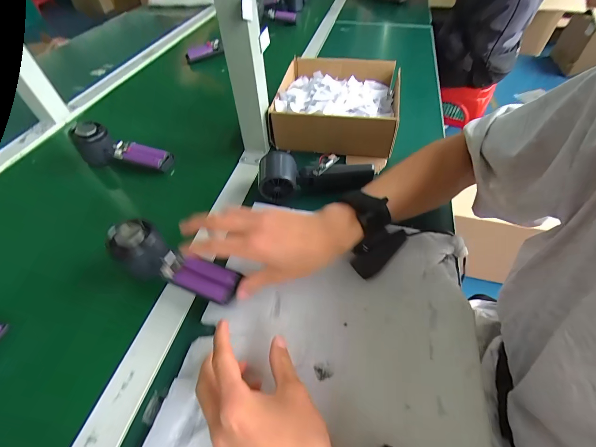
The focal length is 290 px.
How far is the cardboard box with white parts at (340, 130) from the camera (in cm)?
53.6
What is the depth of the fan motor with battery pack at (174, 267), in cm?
32.8
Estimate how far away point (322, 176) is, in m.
0.397
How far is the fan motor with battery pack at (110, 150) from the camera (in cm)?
48.2
